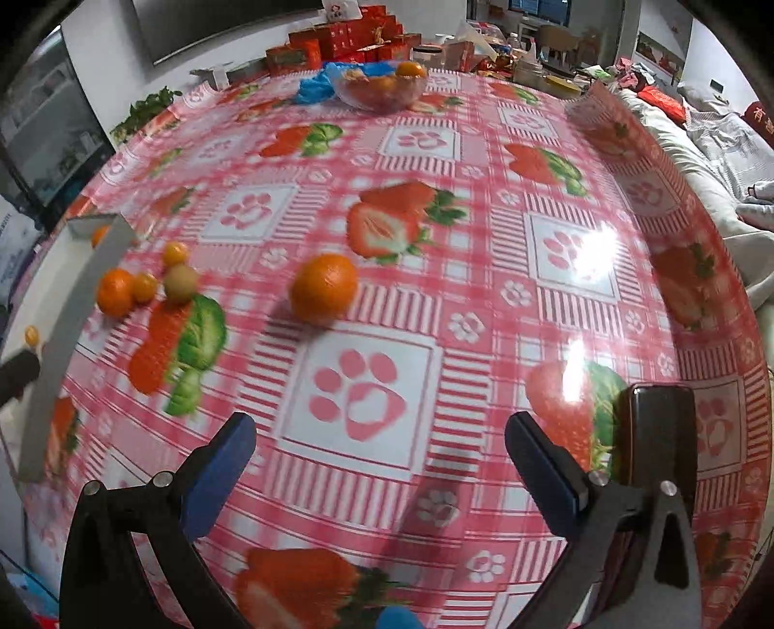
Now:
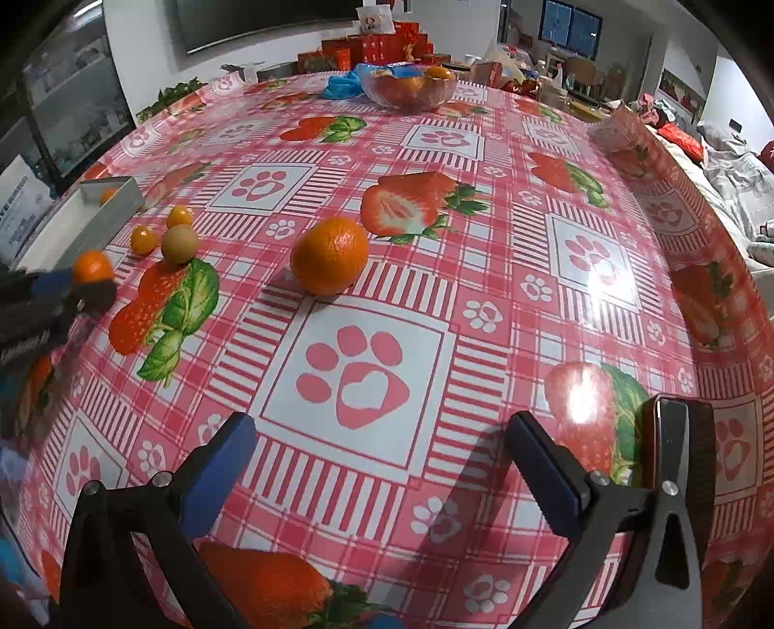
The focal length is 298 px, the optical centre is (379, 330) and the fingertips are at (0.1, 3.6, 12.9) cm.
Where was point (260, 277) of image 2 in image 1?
[262, 309]
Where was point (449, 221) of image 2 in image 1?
[430, 234]
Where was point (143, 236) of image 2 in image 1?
[146, 284]
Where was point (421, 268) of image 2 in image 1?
[407, 287]
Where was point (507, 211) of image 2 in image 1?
[485, 216]
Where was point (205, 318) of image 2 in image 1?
[217, 353]
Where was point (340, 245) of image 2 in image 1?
[331, 282]
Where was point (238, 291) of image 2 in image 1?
[243, 325]
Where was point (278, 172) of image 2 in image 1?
[262, 194]
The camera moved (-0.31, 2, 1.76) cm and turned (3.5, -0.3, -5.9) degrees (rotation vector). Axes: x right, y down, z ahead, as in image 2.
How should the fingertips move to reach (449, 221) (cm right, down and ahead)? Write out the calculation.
Same point in image 1: (430, 234)
Lens distortion: too large to triangulate
Depth by eye ≈ 17.4 cm
Right of the camera ≈ 4.4 cm
Down from the camera ≈ -6.8 cm
From the fingertips = (right, down, depth) − fingertips = (4.4, -6.8, 17.4) − (0.1, 3.6, 12.9) = (4.3, -10.4, 4.5) cm
Would closing now pinch that exact spot? no
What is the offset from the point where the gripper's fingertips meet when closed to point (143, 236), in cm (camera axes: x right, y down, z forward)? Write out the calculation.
Same point in image 1: (146, 284)
Lens distortion: too large to triangulate
Depth by eye ≈ 15.8 cm
Right of the camera ≈ -17.2 cm
Down from the camera ≈ -6.9 cm
From the fingertips = (right, down, depth) − fingertips = (-17.2, -6.9, 15.8) − (0.1, 3.6, 12.9) = (-17.3, -10.5, 2.9) cm
Would closing now pinch that exact spot? no
